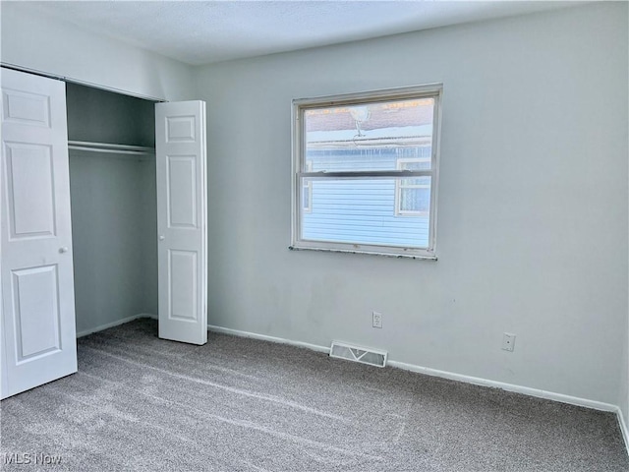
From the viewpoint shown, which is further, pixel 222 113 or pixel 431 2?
pixel 222 113

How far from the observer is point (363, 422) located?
2355mm

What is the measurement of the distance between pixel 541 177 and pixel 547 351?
3.65ft

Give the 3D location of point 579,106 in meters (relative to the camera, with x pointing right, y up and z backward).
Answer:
(1.58, 0.77, -2.42)

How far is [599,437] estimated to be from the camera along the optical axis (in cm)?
223

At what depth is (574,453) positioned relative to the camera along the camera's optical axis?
2.10 m

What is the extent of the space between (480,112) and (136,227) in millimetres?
3373

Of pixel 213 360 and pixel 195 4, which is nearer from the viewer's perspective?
pixel 195 4

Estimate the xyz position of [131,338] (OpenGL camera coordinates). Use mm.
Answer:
(-1625, -911, -3609)

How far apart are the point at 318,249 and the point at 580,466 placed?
82.2 inches

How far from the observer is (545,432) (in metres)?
2.27

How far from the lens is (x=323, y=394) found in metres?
2.66

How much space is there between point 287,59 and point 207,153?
1094mm

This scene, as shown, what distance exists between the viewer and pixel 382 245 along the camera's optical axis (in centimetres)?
310

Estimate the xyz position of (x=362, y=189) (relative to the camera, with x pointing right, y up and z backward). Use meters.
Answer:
(0.37, 0.36, -3.15)

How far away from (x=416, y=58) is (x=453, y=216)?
3.71ft

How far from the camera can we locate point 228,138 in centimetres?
359

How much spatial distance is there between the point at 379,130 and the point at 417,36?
0.67m

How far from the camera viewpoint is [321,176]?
3285mm

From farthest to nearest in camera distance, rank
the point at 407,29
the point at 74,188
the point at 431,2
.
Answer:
the point at 74,188 → the point at 407,29 → the point at 431,2

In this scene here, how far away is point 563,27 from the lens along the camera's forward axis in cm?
243

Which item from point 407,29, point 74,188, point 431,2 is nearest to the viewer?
point 431,2

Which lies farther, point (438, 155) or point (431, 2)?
point (438, 155)
